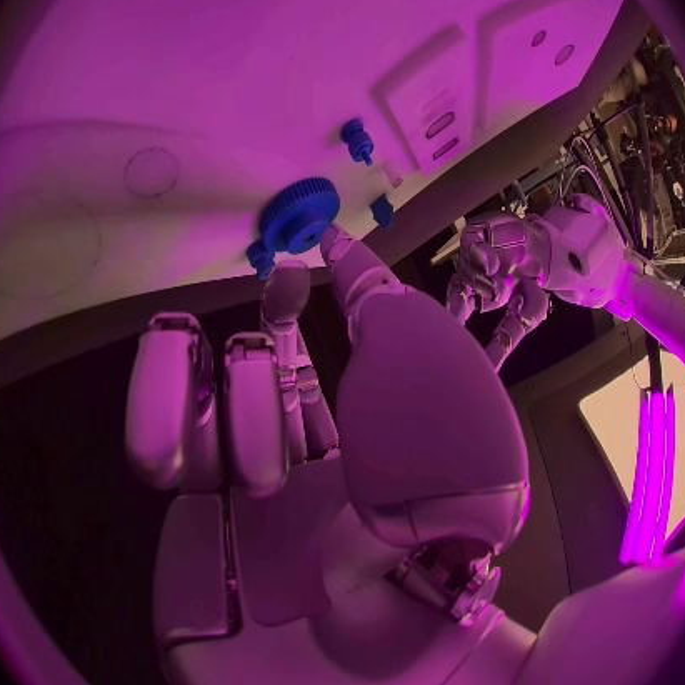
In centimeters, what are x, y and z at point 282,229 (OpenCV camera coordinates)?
(-4.0, -5.9, 13.7)

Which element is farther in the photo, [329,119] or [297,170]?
[297,170]

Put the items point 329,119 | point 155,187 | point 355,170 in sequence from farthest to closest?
point 355,170
point 329,119
point 155,187

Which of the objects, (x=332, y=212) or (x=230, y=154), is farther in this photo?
(x=332, y=212)

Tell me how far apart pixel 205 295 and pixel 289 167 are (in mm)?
153

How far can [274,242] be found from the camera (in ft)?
0.472

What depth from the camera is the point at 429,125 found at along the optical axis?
0.366 ft

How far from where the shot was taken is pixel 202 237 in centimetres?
11.2

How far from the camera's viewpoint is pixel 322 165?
0.118m

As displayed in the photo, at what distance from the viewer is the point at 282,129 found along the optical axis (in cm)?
8.0

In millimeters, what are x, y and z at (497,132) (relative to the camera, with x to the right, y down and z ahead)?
(163, -173, 160)

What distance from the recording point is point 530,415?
176.7 centimetres

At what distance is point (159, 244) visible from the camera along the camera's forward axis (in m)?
0.092

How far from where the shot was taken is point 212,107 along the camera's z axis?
53 millimetres

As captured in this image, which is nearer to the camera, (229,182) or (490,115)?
(229,182)

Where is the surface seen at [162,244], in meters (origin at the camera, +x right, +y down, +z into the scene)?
(-0.098, -0.041, 0.094)

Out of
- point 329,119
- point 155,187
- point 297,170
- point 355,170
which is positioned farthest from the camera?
point 355,170

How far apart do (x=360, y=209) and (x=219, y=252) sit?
133 mm

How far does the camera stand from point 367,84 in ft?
0.250

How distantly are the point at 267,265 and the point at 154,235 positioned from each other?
83 millimetres

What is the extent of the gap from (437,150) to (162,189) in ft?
0.609

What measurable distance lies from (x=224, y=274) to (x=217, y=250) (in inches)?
1.39

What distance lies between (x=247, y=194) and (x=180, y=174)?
4.1 centimetres
